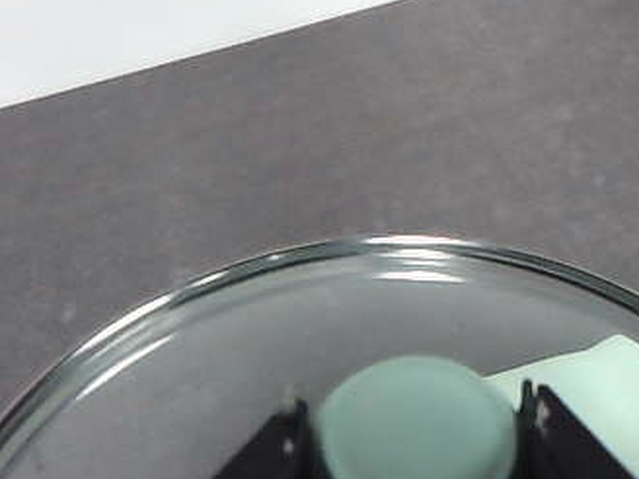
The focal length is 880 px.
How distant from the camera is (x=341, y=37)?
654 millimetres

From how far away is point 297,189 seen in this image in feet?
1.84

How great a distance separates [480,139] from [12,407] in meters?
0.44

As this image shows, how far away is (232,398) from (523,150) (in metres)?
0.42

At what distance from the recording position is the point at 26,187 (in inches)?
23.30

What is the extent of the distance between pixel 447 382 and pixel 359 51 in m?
0.55

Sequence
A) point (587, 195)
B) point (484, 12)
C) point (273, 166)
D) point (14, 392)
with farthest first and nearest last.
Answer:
point (484, 12)
point (273, 166)
point (587, 195)
point (14, 392)

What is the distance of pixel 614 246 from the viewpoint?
49.9cm

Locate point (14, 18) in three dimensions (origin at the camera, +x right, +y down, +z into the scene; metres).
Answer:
(-0.197, -0.145, 0.601)

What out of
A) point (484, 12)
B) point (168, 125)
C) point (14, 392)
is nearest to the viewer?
point (14, 392)

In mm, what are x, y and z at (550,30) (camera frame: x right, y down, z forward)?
(169, -154, 630)

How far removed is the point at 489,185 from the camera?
542mm

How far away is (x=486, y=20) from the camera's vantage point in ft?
2.12

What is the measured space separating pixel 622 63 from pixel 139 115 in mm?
338

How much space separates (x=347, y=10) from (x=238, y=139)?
15.2cm

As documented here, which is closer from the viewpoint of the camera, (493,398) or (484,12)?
(493,398)

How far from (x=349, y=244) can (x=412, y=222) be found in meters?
0.34

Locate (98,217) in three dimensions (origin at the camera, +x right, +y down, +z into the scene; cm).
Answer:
(-13.6, -1.4, 56.7)

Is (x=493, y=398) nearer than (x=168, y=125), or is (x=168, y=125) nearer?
(x=493, y=398)

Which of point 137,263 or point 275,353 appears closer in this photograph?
point 275,353

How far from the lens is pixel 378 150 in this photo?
0.57 m

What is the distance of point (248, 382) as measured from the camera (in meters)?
0.18

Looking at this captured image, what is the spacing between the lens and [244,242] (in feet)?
1.77
